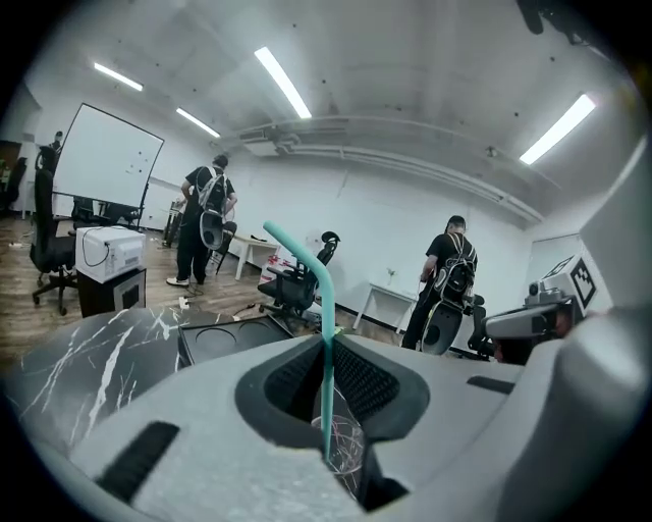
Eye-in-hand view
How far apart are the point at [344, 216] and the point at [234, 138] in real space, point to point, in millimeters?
My estimate is 3968 millimeters.

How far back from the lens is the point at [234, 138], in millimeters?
It's 3314 millimeters away.

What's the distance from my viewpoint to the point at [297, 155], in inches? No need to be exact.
Maybe 135 inches.

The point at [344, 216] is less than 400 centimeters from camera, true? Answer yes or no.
Yes.

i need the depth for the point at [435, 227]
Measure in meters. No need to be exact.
That's 2.40 meters.

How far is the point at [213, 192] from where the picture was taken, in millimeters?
Looks like 1519 millimeters.

